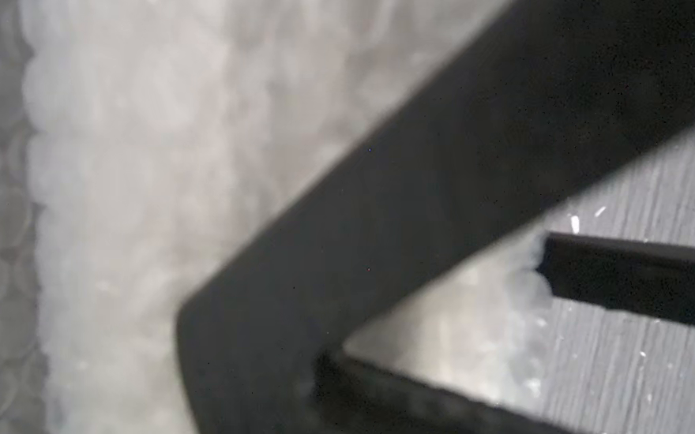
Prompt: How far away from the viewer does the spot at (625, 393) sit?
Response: The depth is 16.0 cm.

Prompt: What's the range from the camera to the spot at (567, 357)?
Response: Roughly 14.9 cm from the viewpoint.

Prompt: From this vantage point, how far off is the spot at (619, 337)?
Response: 15.7 cm or so.

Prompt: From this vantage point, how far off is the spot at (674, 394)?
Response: Close to 16.9 cm.

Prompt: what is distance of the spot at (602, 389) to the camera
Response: Maybe 15.5 cm.

